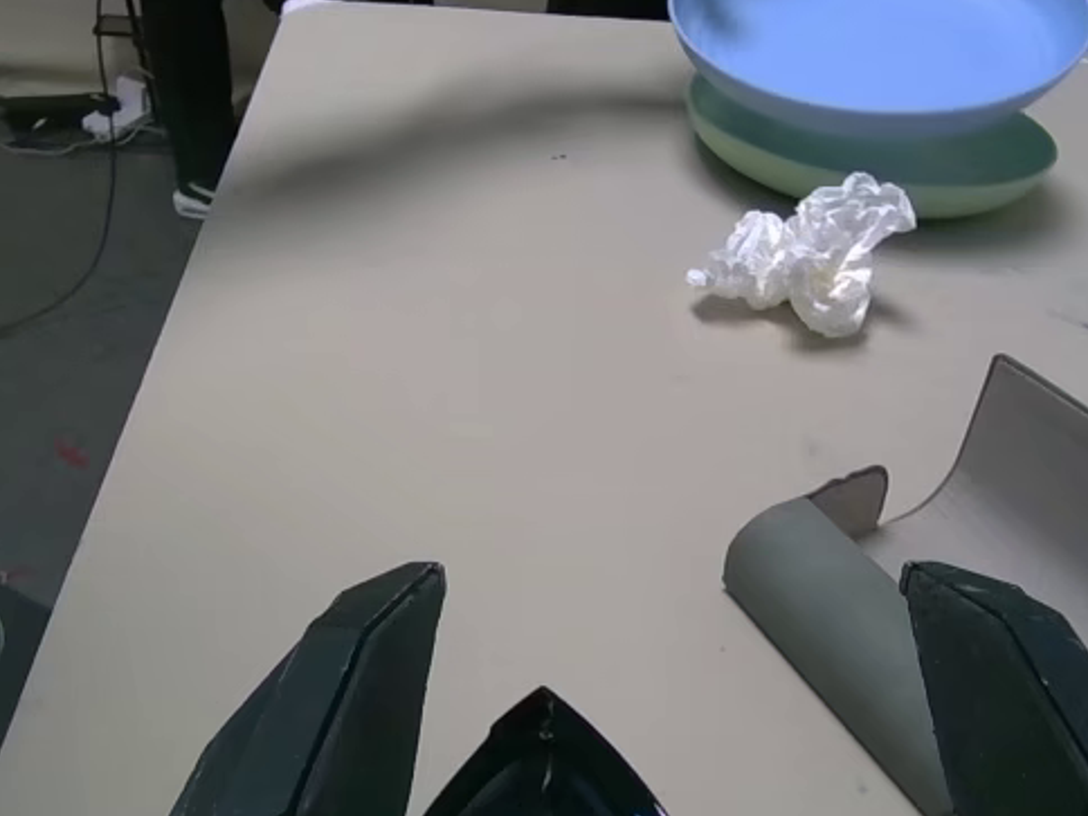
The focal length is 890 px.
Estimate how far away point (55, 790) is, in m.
0.174
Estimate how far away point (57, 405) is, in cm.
151.8
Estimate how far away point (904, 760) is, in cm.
19.0
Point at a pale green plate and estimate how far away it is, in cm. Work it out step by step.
Pixel: (976, 171)
Endpoints: (699, 135), (1041, 175)
Apparent span = √((1041 - 699)² + (175 - 135)²) = 344 px
Actual span ≈ 16.1 cm
Depth = focal length × actual span / apparent span = 890 × 16.1 / 344 = 41.7 cm
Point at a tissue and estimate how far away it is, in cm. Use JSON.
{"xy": [810, 259], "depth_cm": 31.8}
